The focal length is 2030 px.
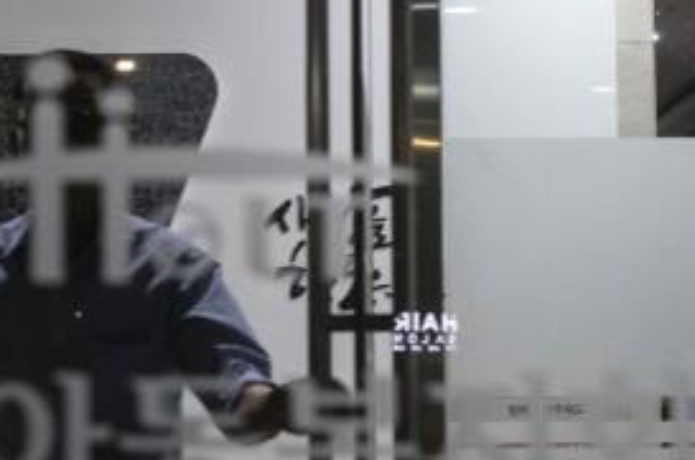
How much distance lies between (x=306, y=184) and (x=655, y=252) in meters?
0.60

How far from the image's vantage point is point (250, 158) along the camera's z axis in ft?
9.72

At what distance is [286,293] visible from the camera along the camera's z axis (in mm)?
2955

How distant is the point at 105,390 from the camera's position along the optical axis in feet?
9.51

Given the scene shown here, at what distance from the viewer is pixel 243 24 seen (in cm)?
310

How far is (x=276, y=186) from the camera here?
295cm

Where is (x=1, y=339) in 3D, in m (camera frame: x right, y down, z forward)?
(-0.50, 0.16, 2.93)

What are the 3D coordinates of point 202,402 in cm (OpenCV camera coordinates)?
(-21, 25, 293)

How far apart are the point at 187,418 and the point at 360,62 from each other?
631mm

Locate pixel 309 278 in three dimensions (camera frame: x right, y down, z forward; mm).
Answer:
(-56, 71, 2960)

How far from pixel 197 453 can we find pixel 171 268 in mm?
272

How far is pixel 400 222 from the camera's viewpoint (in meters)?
3.09

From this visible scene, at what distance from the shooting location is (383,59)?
3175mm

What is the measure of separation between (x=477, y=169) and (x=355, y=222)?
269mm

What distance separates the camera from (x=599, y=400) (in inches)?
123

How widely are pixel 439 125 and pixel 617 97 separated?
0.29 meters

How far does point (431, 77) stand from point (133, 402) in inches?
28.5

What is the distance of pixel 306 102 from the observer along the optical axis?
10.1ft
